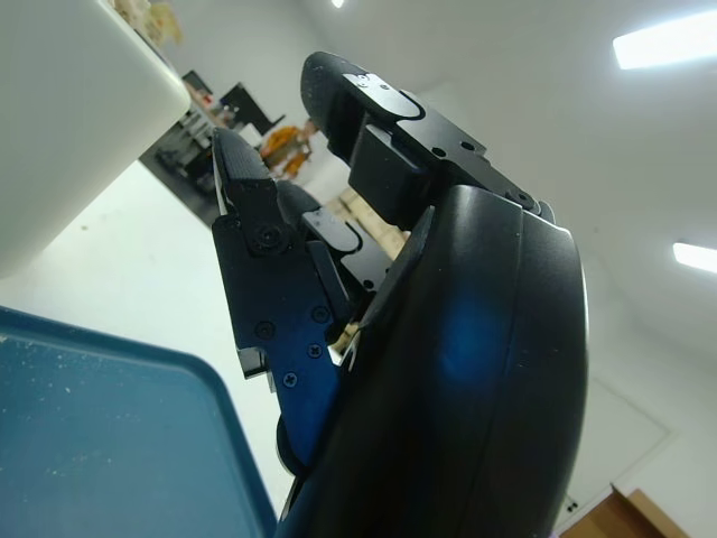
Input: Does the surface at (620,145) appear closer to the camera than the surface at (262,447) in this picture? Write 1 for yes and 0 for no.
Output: 0
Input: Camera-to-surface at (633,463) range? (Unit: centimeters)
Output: I'd say 295 cm.
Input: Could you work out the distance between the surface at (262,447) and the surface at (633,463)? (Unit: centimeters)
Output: I'd say 410 cm.
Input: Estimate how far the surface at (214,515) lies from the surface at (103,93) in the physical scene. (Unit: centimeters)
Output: It comes to 25 cm.
